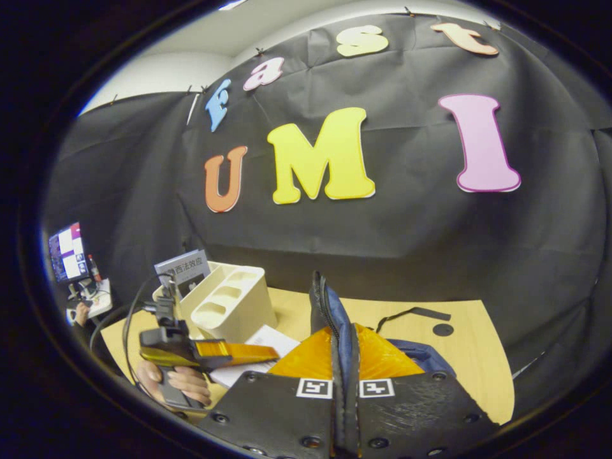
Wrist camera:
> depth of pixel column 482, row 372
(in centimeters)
I'd estimate 19.5 centimeters.
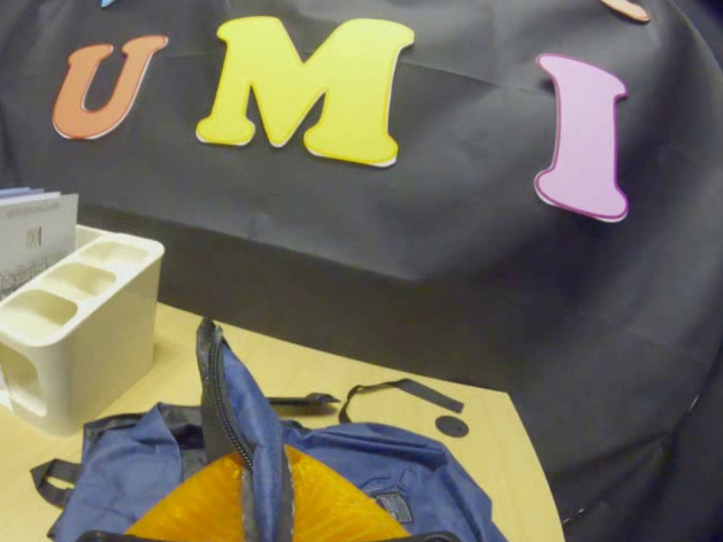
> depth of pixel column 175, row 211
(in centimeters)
I'd estimate 61.3 centimeters.
